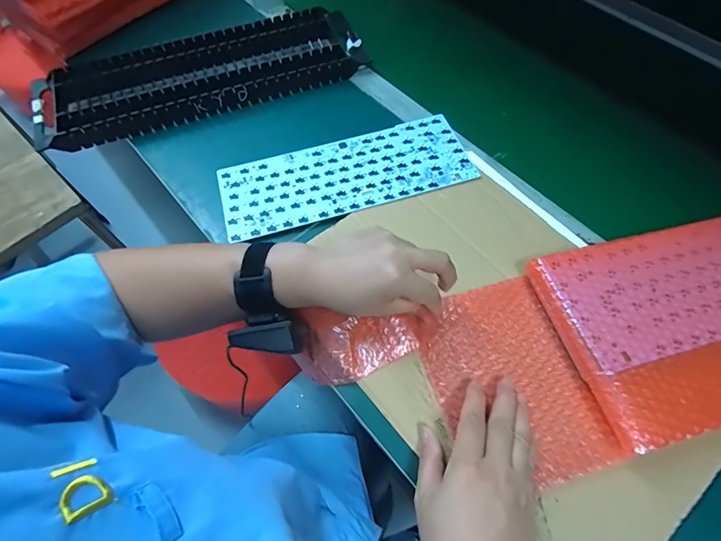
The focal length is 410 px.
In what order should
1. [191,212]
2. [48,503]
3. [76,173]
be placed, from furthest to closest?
[76,173]
[191,212]
[48,503]

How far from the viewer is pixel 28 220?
2.721 feet

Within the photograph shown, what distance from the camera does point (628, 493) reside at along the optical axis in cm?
35.9

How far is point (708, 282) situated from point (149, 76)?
0.74 meters

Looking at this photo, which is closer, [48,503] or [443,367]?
[48,503]

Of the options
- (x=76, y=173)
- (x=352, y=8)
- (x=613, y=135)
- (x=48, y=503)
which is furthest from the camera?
(x=76, y=173)

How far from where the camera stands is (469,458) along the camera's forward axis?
311 millimetres

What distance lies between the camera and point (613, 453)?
1.144 feet

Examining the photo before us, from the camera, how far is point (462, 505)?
0.29 meters

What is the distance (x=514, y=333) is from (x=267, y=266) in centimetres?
25.0

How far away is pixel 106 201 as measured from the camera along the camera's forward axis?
1444 mm

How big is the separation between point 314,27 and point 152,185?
43.39 inches

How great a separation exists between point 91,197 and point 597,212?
156.7 centimetres

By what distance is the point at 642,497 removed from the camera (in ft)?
1.16

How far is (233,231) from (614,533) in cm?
46.8

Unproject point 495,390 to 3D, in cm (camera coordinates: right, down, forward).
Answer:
(12.5, 11.1, 37.4)

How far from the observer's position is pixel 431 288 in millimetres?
359

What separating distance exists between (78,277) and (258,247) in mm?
146

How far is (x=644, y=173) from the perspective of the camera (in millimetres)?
842

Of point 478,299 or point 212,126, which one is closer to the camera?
point 478,299

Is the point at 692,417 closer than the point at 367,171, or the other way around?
the point at 692,417

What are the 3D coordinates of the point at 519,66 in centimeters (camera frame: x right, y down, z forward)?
(34.8, -44.6, 89.1)

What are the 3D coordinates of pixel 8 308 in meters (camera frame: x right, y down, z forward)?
(-0.237, 0.026, 0.274)
